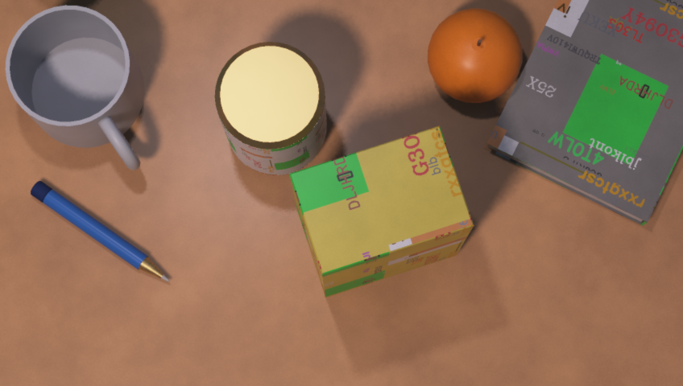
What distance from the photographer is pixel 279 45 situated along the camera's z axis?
102.3 centimetres

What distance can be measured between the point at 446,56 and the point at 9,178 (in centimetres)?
33.3

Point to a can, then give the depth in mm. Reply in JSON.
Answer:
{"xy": [272, 108], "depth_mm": 1015}

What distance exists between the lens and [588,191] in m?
1.097

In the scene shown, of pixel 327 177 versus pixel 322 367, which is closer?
pixel 327 177

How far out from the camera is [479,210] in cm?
111.5

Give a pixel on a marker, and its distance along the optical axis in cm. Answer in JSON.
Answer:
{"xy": [95, 229], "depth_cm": 110.1}

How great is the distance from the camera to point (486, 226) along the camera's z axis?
1113 mm

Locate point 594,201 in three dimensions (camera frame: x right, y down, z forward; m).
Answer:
(0.186, 0.006, 1.114)

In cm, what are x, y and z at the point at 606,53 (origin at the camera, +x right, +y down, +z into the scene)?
(19.4, -10.2, 111.3)

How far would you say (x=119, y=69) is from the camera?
3.702 feet

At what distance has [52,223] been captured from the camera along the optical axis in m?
1.114

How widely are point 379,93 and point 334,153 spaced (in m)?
0.056

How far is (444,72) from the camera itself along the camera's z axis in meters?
1.080

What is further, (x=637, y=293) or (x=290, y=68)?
(x=637, y=293)

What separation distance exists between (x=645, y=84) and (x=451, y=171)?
0.739 feet

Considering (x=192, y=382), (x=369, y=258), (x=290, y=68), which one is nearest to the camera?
(x=369, y=258)

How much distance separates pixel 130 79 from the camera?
1.059 meters

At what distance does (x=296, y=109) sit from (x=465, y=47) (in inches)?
5.43
